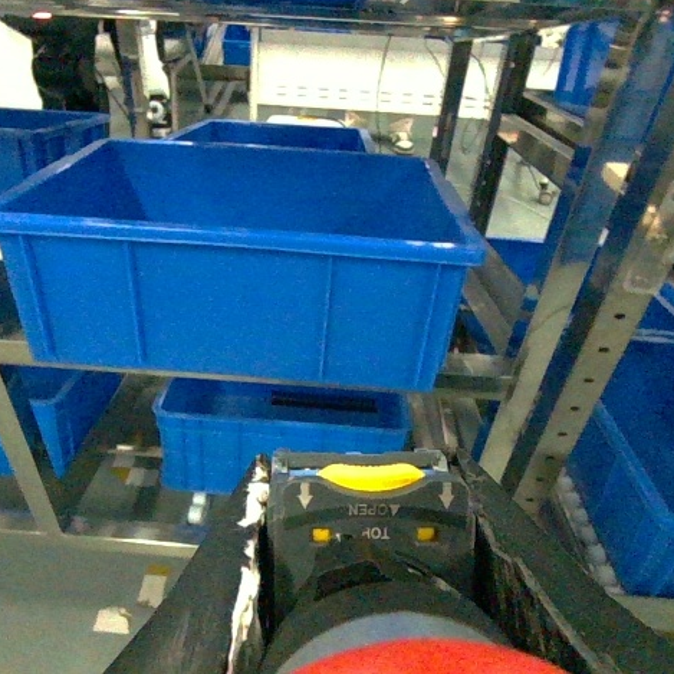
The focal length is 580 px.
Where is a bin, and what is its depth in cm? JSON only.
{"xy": [230, 279], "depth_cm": 54.9}
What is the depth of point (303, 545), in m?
0.08
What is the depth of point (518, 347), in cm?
69.0
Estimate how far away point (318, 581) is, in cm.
7.7
